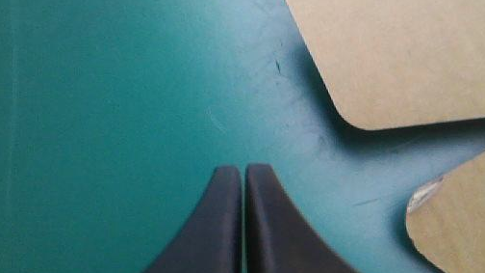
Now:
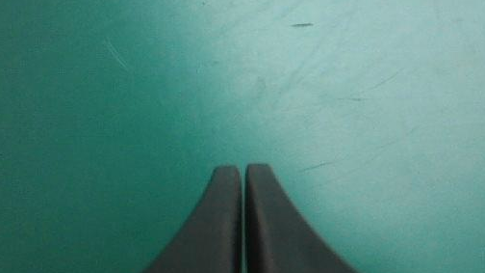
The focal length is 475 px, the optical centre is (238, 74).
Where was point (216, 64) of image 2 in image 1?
[288, 126]
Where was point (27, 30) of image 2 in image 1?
[155, 105]
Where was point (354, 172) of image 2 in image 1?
[395, 206]
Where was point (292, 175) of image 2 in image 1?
[347, 208]
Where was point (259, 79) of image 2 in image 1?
[320, 137]
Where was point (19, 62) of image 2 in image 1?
[150, 128]
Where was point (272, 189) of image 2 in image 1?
on the gripper
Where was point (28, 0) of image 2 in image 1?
[155, 85]
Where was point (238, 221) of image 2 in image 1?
on the gripper
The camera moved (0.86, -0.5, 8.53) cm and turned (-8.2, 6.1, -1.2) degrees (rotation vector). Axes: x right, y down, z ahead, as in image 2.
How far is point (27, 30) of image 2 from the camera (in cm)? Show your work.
In image 1: (155, 105)
Lens distortion: small
Corrected for the turn = (155, 105) rotated by (8.2, -6.1, 1.2) degrees = (102, 34)
Disparity in x = 102 - 27 = 75 px
Pixels from centre = 102 - 238 = -136 px
Depth = (focal length × move right - pixels from centre × move ahead) / disparity = (475 × 0.86 - (-136) × 8.53) / 75 = (408.5 - (-1160.08)) / 75 = 1568.58 / 75 = 20.9 cm
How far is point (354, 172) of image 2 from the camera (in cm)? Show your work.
In image 1: (395, 206)
Lens distortion: small
Corrected for the turn = (395, 206) rotated by (8.2, -6.1, 1.2) degrees = (335, 135)
Disparity in y = 135 - 172 = -37 px
Pixels from centre = 135 - 74 = 61 px
Depth = (focal length × move down - pixels from centre × move ahead) / disparity = (475 × (-0.5) - 61 × 8.53) / (-37) = (-237.5 - 520.33) / (-37) = -757.83 / (-37) = 20.5 cm
